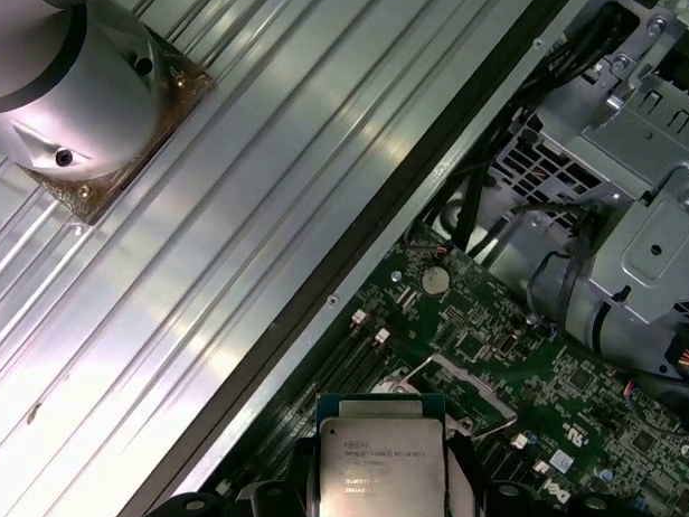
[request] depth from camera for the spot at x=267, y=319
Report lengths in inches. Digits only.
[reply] 14.1
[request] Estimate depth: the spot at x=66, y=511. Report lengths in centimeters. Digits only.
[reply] 34.7
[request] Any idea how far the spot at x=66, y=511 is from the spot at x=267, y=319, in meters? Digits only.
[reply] 0.221
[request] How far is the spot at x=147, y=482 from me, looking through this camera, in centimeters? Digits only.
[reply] 16.8
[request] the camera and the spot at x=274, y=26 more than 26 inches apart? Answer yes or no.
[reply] No
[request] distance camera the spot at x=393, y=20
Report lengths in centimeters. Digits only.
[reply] 38.1
